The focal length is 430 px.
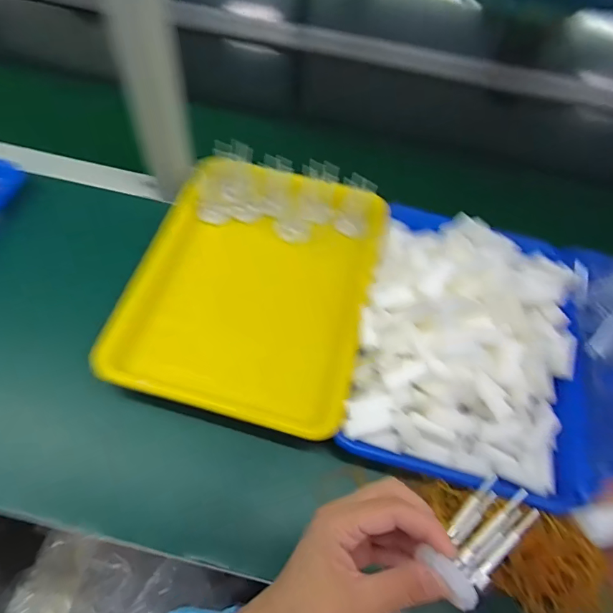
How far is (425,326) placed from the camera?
455 millimetres

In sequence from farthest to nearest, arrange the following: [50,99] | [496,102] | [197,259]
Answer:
[50,99] > [496,102] > [197,259]

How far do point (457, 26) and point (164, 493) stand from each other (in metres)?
1.352

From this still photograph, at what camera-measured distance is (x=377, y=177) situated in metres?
1.528

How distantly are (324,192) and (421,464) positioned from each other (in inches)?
13.99

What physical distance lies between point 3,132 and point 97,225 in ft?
3.685

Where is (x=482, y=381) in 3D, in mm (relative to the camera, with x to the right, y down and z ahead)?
(179, 77, 447)

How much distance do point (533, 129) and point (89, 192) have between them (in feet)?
4.146

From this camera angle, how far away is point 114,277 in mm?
636

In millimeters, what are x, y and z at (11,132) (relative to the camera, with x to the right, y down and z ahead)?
(-969, -571, 1398)

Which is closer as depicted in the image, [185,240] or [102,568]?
[185,240]

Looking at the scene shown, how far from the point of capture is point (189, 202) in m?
0.559

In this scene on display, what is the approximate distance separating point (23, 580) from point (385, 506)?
95.3 cm

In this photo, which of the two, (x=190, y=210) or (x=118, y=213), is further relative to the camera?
(x=118, y=213)

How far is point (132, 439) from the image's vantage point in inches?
25.31

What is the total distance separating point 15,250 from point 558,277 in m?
0.687

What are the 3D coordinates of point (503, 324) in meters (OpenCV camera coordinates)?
(0.209, 0.020, 0.467)

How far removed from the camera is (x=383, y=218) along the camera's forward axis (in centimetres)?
55.5

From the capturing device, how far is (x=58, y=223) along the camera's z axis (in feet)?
1.933

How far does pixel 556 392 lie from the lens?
0.472 metres

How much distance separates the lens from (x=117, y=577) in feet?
2.197

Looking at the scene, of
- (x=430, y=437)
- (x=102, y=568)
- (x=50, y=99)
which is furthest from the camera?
(x=50, y=99)

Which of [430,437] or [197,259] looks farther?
[197,259]
